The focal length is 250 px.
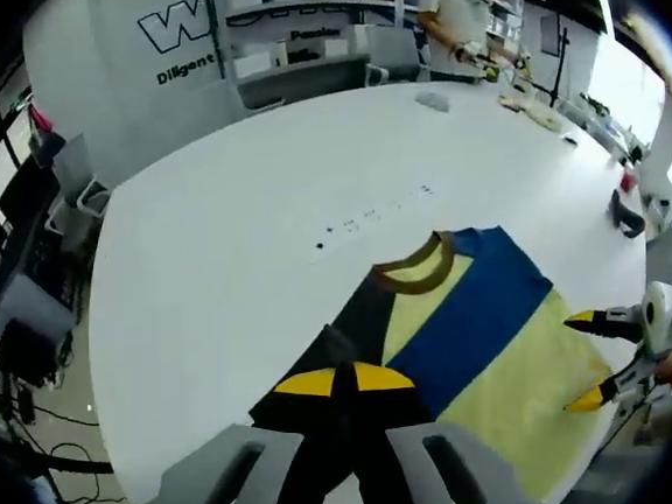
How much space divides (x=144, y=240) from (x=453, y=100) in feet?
3.56

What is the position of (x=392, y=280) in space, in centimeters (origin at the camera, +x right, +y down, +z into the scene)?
(7.4, 3.7, 31.7)

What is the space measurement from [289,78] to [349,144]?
185.1 cm

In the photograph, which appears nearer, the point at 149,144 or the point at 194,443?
the point at 194,443

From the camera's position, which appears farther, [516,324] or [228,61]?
[228,61]

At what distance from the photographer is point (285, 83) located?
179.7cm

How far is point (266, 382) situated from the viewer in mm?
252

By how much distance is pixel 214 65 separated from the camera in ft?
4.98

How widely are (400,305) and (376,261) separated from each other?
0.07 metres

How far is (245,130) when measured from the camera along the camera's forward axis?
2.085 ft

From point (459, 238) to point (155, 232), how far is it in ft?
1.86

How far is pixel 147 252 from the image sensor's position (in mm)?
381

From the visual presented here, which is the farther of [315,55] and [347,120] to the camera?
[315,55]

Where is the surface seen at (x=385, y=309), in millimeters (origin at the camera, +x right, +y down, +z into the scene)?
(61, 71, 295)

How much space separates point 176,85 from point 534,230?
249.6 cm

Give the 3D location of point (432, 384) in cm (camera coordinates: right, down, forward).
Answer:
(10.9, 14.9, 23.5)

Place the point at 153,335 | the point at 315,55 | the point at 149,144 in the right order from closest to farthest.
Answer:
the point at 153,335, the point at 149,144, the point at 315,55

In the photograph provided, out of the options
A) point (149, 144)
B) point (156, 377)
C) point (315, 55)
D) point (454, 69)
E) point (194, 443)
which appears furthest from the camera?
point (315, 55)

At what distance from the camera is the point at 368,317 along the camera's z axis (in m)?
0.29

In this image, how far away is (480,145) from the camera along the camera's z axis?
1.774 feet

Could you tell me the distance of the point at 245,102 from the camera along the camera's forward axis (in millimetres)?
1761

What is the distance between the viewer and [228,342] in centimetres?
28.2

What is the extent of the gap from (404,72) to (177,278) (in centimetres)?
219.4
